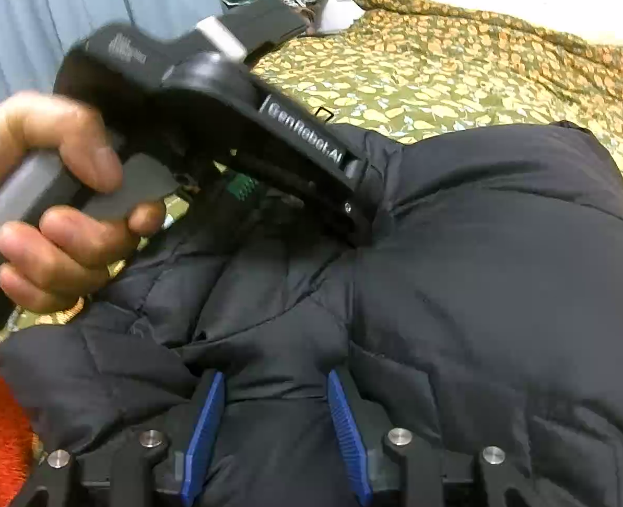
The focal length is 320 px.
<question>Pixel <53, 157> and pixel <324, 354>: distance (cm)?</question>
<answer>12.3 cm</answer>
<question>Pixel <93, 278> and pixel <494, 100>: distance (cm)?</question>
<answer>62.7 cm</answer>
<question>Pixel <317, 313> and pixel <456, 505>: distance (cm)?</question>
<answer>8.4 cm</answer>
<question>Distance of pixel <456, 505> from the lens (cm)?</question>
<answer>5.9 cm</answer>
<question>Is pixel <494, 100> nearer to the camera than pixel <318, 187>, or the other way round?</question>
<answer>pixel <318, 187></answer>
<question>If I'm looking through this camera, how far away is pixel <93, 278> (cm)?</question>
<answer>9.8 cm</answer>
<question>what is distance of pixel <324, 354> to the camera
Measure in cm.</question>
<answer>11.7 cm</answer>
